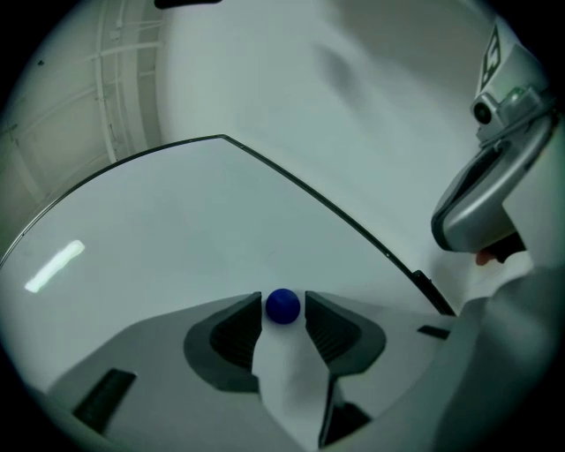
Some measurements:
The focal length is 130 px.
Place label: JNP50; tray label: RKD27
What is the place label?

JNP50

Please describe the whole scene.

A robot gripper with dark fingers reaches over a plain white table with a dark edge, with a small dark blue ball at its fingertips. Another pale device with a silver and black part is on the right. The background is mostly white, with a pale framework visible at the upper left.

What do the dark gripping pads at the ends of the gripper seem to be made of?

They seem to be made of black rubber or soft plastic.

What's the depth of the spot at (282, 305) in this frame? Roughly is fine. Tell me briefly.

99 mm or so.

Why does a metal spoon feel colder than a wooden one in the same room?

Metal conducts heat away from your hand faster than wood does.

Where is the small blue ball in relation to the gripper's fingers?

The blue ball is between the tips of the two gripper fingers.

